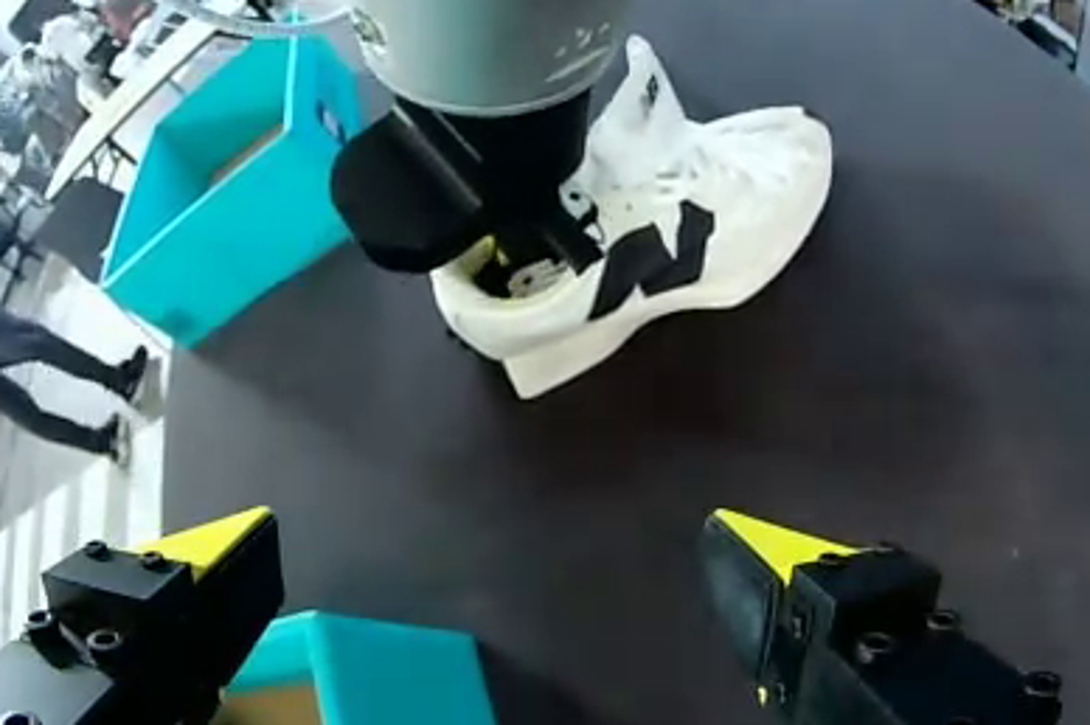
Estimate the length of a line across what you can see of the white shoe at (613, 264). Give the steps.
True span ≈ 23.6 cm
Edges: (514, 382), (739, 115)
Span in the image = √((739 − 514)² + (382 − 115)²) = 349 px
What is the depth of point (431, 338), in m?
0.48
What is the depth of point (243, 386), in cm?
56.7
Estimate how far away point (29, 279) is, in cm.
420.1
